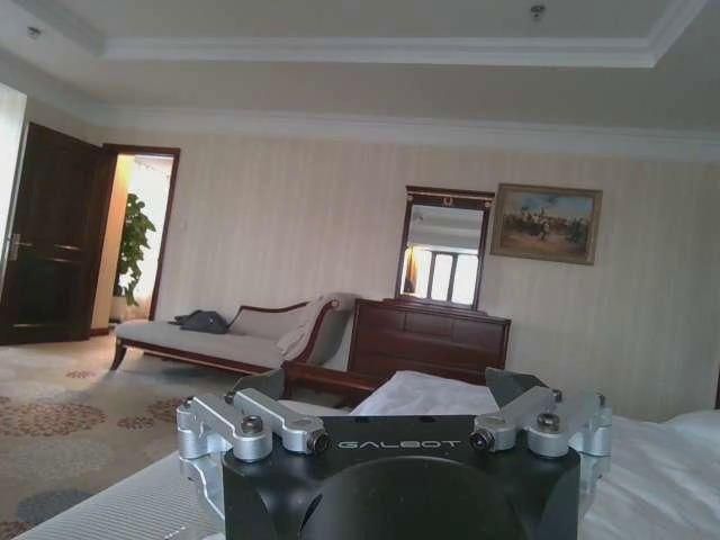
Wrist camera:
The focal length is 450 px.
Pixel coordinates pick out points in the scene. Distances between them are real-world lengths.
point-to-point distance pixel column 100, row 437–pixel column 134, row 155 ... 10.5 ft.
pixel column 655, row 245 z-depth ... 10.9 ft.
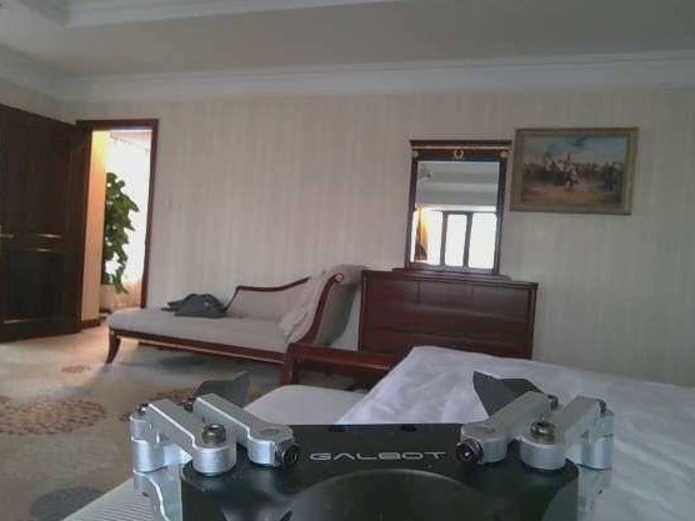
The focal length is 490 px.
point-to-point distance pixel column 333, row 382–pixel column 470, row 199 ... 5.4 ft.
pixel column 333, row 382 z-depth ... 11.1 ft.
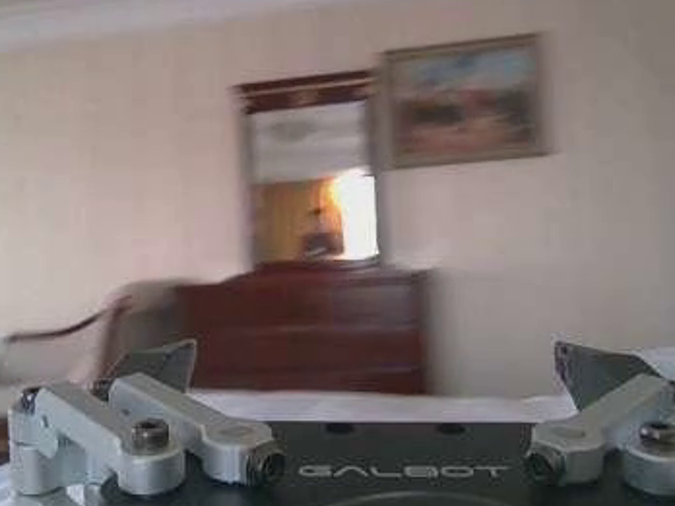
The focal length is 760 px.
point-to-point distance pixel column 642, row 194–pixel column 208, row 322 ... 6.7 ft.
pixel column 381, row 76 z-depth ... 12.1 ft.
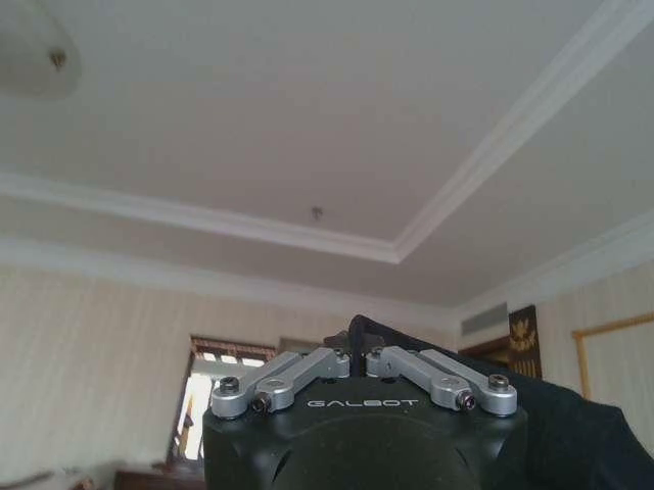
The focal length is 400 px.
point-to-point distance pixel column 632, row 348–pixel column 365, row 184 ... 5.4 ft.
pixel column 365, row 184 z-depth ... 7.4 ft.
